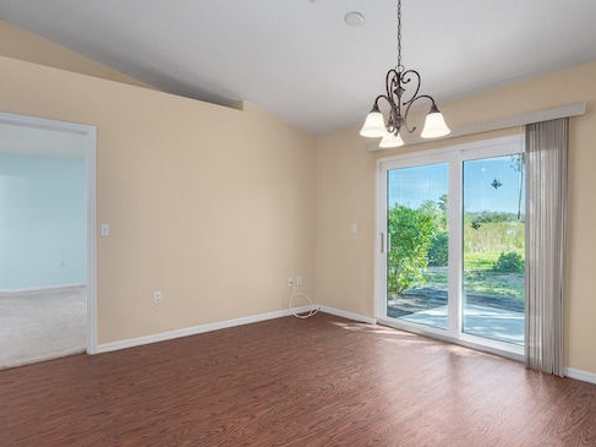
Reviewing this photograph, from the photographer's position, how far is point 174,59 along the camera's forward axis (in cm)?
383

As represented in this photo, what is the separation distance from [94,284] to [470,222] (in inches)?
156

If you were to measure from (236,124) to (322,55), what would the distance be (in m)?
1.59

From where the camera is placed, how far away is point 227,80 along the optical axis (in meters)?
4.21

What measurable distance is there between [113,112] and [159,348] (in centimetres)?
251

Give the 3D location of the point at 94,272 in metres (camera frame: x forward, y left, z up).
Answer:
(3.52, 2.04, -0.49)

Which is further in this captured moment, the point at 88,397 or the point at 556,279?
the point at 556,279

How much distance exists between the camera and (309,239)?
5.50m

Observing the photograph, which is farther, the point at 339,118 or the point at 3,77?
the point at 339,118

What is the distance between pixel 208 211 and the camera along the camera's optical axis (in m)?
4.39

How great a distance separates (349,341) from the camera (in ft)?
13.4

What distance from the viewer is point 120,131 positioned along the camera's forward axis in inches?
146

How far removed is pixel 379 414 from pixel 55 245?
693 cm

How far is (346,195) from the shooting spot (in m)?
5.14

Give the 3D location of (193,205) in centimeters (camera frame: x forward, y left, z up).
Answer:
(426, 125, 22)

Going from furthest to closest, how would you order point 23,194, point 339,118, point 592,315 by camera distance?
point 23,194 > point 339,118 > point 592,315

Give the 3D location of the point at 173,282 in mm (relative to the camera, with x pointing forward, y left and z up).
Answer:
(4084, 1443, -678)

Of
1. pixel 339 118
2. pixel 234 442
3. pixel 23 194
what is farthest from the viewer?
pixel 23 194

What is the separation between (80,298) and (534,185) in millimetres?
6679

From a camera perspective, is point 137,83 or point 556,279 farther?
point 137,83

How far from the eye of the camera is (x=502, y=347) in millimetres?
3722

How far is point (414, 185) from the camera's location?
449 centimetres

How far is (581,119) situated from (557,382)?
7.25 feet
